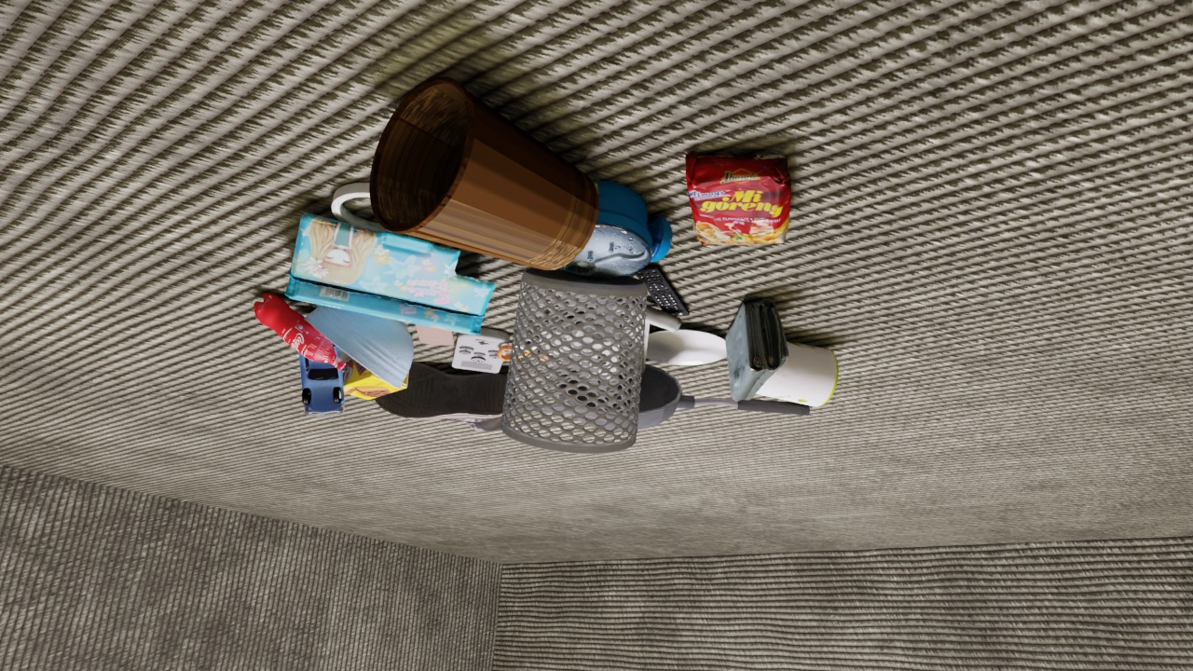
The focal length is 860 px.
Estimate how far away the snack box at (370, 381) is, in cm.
125.4
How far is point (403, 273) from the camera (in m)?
0.950
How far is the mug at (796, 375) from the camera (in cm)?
117.7
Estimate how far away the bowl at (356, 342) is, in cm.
111.9
